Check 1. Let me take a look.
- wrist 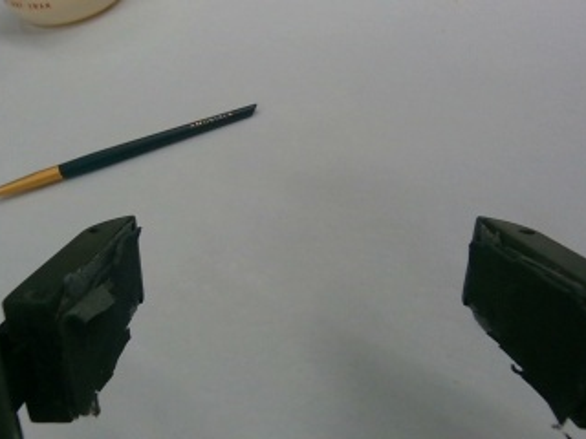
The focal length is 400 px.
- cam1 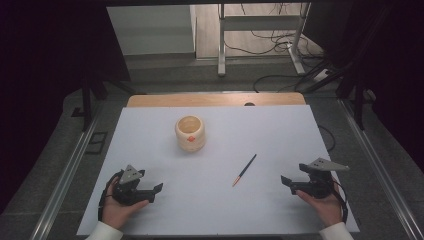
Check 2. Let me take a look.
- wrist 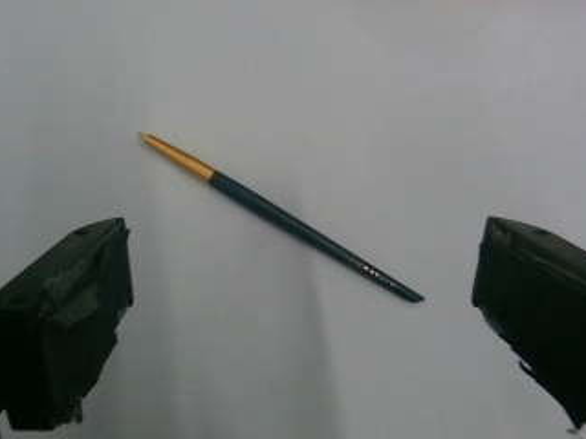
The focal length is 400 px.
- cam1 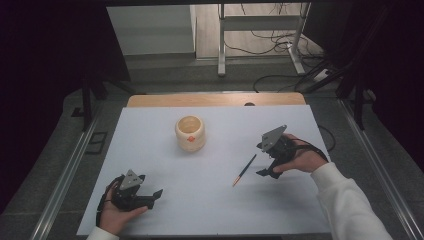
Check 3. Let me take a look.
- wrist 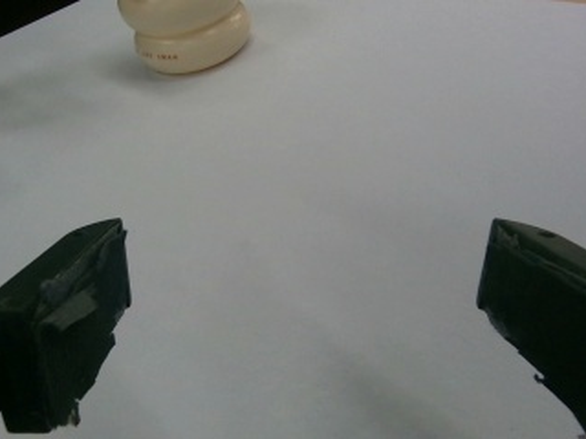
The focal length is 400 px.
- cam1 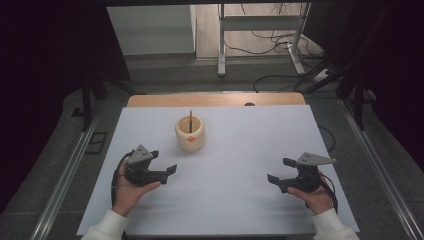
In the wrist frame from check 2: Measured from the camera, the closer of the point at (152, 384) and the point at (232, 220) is the point at (152, 384).
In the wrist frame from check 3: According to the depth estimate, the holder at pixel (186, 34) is 0.30 metres from the camera.
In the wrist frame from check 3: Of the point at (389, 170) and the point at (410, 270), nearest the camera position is the point at (410, 270).
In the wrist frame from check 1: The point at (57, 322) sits 0.06 metres from the camera.
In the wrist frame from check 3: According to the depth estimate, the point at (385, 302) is 0.16 metres from the camera.
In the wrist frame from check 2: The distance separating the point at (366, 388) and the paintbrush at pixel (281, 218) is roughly 0.08 metres.
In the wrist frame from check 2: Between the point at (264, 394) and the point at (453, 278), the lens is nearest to the point at (264, 394).
